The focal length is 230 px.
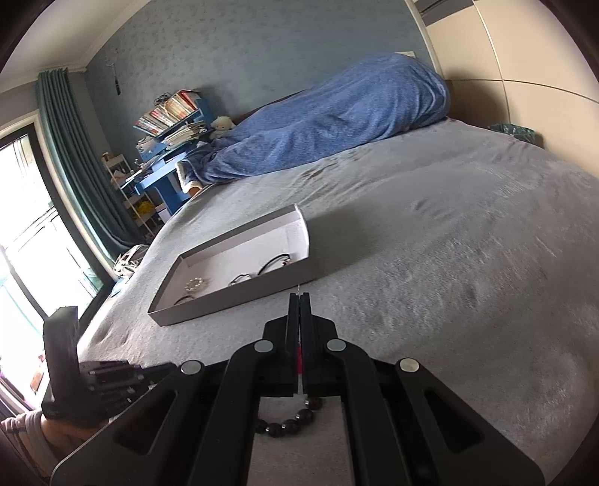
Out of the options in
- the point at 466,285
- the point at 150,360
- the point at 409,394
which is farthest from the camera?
the point at 150,360

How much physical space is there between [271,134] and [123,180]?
1.749 metres

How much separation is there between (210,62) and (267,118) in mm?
979

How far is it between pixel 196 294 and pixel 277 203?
32.7cm

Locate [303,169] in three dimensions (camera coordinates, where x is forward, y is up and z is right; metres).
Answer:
(0.838, 0.287, 0.025)

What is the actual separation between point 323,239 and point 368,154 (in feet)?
1.526

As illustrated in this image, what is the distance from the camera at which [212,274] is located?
1.375 ft

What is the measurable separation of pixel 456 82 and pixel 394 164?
55.61 inches

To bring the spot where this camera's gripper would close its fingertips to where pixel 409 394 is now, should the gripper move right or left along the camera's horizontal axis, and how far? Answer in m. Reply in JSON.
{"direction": "right", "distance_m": 0.033}

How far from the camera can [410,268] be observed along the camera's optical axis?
0.815ft

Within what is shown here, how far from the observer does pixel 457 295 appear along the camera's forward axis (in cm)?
18.9

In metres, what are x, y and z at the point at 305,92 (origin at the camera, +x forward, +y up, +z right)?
(1.125, 0.892, 0.050)

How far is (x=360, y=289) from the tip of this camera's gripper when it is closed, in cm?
14.7

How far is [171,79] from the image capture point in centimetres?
140.5

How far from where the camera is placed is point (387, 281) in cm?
25.0

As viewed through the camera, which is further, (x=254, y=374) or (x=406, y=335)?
(x=406, y=335)

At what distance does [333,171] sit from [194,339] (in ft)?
1.906

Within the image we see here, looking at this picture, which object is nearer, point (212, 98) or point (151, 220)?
point (212, 98)

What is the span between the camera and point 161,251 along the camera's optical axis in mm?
660

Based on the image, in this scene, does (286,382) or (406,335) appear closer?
(286,382)

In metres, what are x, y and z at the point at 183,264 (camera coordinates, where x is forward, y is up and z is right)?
(0.478, -0.043, -0.257)

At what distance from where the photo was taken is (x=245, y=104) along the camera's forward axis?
1.564 metres

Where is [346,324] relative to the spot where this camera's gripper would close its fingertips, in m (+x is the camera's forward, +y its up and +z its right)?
(0.096, -0.045, 0.050)

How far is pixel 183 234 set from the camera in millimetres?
712

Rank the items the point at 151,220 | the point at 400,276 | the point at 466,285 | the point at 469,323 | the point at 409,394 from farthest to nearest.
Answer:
the point at 151,220 > the point at 400,276 > the point at 466,285 > the point at 469,323 > the point at 409,394

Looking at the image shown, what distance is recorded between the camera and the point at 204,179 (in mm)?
1092

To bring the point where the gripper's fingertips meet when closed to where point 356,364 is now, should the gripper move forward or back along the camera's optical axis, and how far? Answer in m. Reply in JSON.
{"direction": "back", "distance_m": 0.061}
